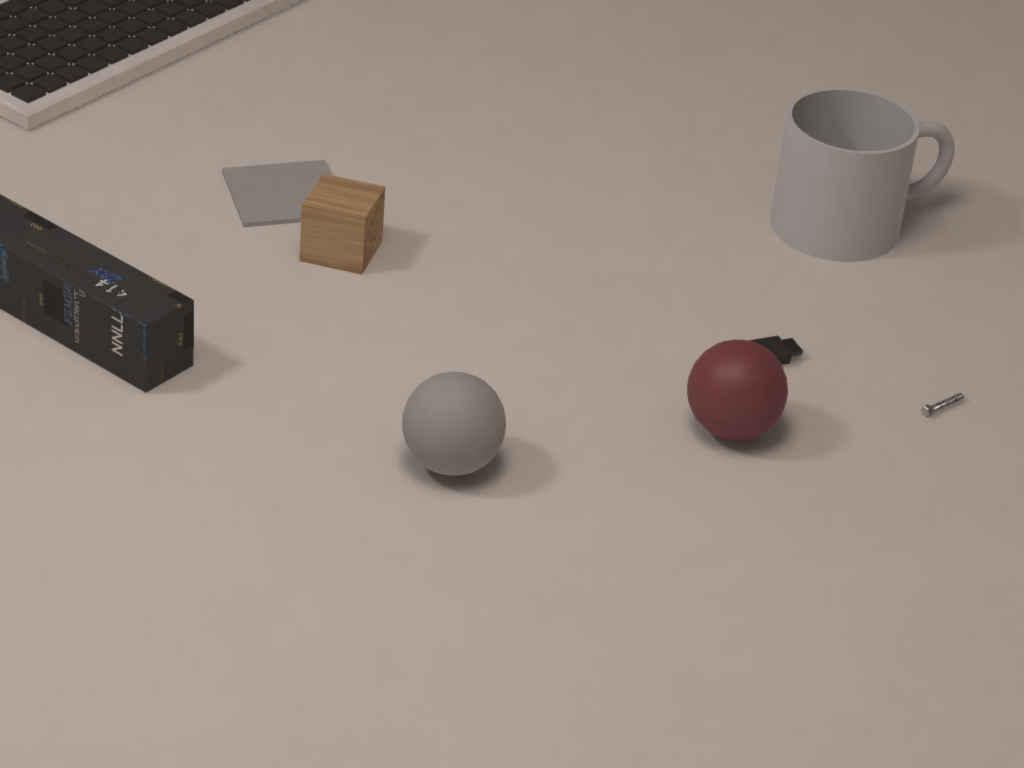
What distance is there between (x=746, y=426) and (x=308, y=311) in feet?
0.916

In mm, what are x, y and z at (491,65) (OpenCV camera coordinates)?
(-14, -222, 1815)

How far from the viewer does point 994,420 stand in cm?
150.8

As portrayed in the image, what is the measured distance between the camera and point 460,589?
4.417 ft

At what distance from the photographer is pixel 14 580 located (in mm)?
1325

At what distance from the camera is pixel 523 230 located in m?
1.639

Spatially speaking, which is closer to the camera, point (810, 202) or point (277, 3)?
point (810, 202)

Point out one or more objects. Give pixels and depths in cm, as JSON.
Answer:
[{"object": "tile", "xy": [272, 190], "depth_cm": 164.9}, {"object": "cube", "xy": [342, 223], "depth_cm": 156.6}]

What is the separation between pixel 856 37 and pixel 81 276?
0.676 metres

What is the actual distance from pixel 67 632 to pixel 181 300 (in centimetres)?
24.1

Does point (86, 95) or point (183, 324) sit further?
point (86, 95)

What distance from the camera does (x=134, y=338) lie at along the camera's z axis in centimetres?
145.0

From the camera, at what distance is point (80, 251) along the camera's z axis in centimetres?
149.5

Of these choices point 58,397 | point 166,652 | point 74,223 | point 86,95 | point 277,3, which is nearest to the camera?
point 166,652

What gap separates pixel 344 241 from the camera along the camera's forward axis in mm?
1573

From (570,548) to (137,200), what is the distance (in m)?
0.419

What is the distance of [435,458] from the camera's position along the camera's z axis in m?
1.397

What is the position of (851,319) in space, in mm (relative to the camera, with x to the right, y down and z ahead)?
(207, -39, 1584)
